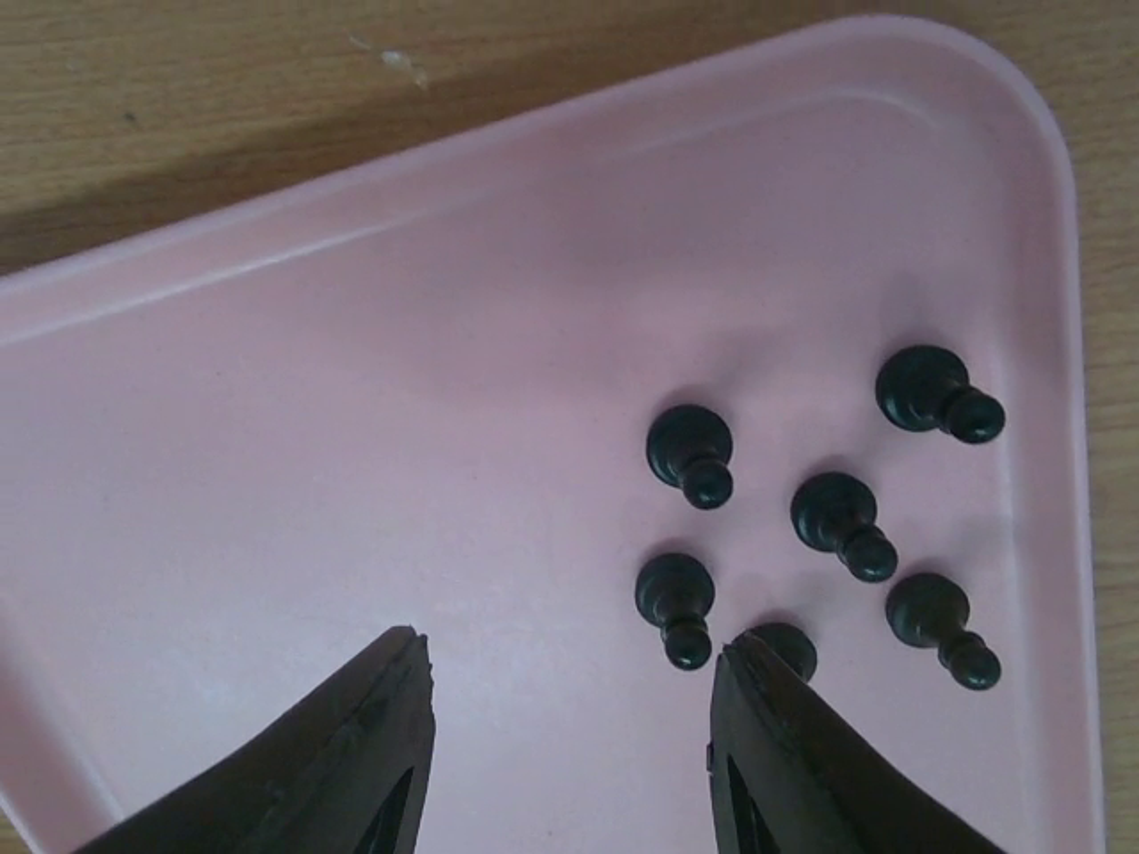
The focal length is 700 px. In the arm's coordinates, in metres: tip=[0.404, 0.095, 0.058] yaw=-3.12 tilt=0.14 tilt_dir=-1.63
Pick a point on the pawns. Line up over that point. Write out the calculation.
Pawns: pixel (677, 607)
Where the gripper would land: (577, 532)
Gap right in the picture: about 0.019 m
Gap up in the picture: about -0.010 m
Picture right, in the arm's axes = (cos(yaw), sin(yaw)) = (cos(-3.12), sin(-3.12)) = (-1.000, -0.022)
Picture up, in the arm's axes = (-sin(yaw), cos(yaw)) = (0.022, -1.000)
Move = gap right * picture right + gap up * picture up = 0.019 * (-1.000, -0.022) + (-0.010) * (0.022, -1.000) = (-0.019, 0.010) m
Target = tip + move = (0.404, 0.095) + (-0.019, 0.010) = (0.385, 0.105) m
Length of the move = sqrt((-0.019)^2 + 0.010^2) = 0.021 m
Already lined up (within 0.02 m)? 0.021 >= 0.02, so no
